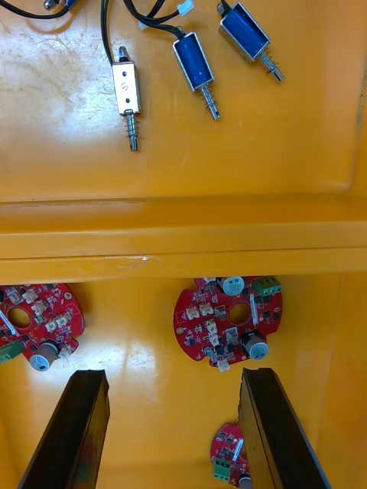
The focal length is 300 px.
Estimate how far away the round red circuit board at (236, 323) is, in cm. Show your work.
Actual size ≈ 9.0 cm
Endpoints: (173, 325), (280, 323)
Size in the image = √((280 − 173)² + (325 − 323)²) = 107 px
Distance = focal length × actual size ÷ size in the image = 300 × 9.0 ÷ 107 = 25.2 cm
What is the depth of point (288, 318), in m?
0.253
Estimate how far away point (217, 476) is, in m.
0.283
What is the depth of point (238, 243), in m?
0.163
